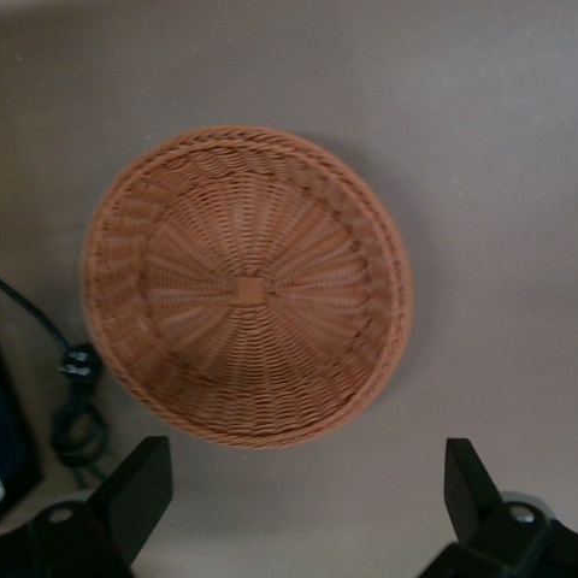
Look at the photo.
Euclidean distance to the basket at <248, 283> from fingertips: 31 cm
